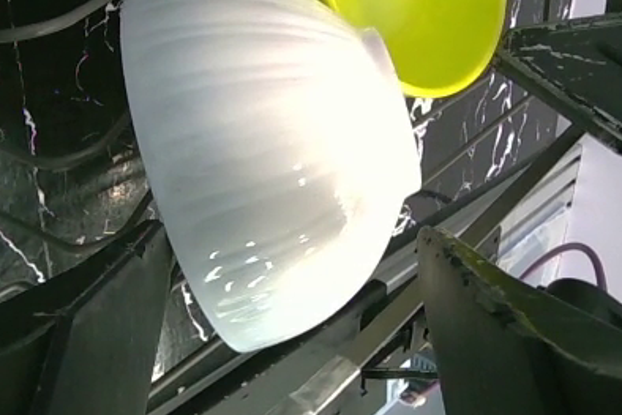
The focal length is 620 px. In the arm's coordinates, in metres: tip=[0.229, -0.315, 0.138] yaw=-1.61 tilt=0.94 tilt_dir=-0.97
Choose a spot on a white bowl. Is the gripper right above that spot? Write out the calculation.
White bowl: at (273, 128)
Where the gripper would land: (297, 237)
Offset right in the image ≈ -0.002 m
Offset up in the image ≈ 0.027 m
Image right, in the arm's axes = (cos(yaw), sin(yaw)) = (cos(-1.61), sin(-1.61)) = (-0.039, -0.999)
Image up, in the arm's axes = (-sin(yaw), cos(yaw)) = (0.999, -0.039)
Move = offset right × image right + offset up × image up = -0.002 × (-0.039, -0.999) + 0.027 × (0.999, -0.039) = (0.027, 0.001) m
Target = tip + move = (0.229, -0.315) + (0.027, 0.001) = (0.256, -0.314) m
Distance to move = √(0.027² + 0.001²) = 0.027 m
Lined up (within 0.02 m)? 0.027 ≥ 0.02, so no
